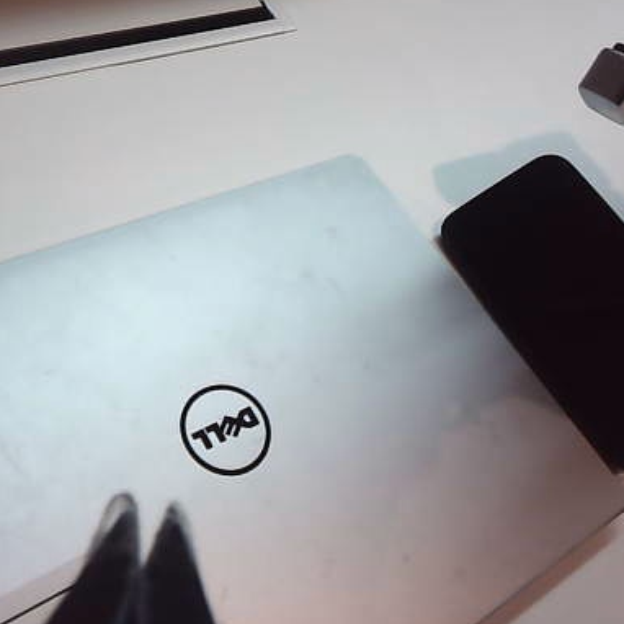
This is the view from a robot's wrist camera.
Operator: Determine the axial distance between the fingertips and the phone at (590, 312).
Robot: 25.5 centimeters
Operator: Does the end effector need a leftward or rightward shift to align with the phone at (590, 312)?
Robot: right
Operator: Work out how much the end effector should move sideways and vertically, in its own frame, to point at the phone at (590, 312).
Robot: 19.8 centimeters to the right, then 13.9 centimeters down
